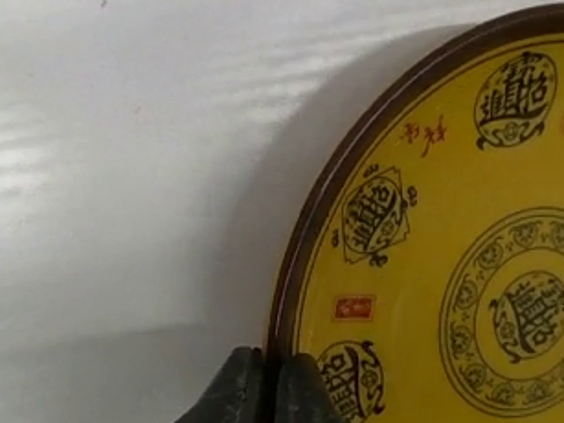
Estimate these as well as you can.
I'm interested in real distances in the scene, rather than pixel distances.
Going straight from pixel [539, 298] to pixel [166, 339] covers 8.9 centimeters.
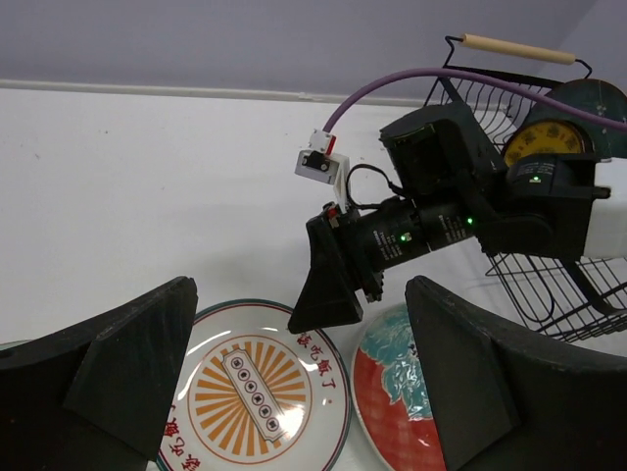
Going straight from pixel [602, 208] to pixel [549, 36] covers 73.5 centimeters.
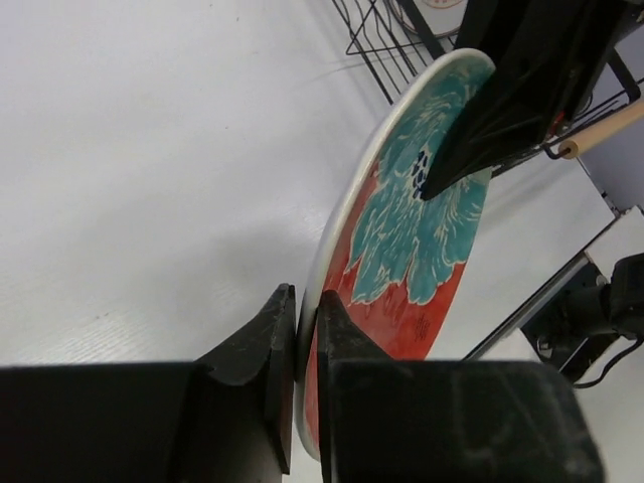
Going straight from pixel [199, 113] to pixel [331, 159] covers 15.7 centimeters.
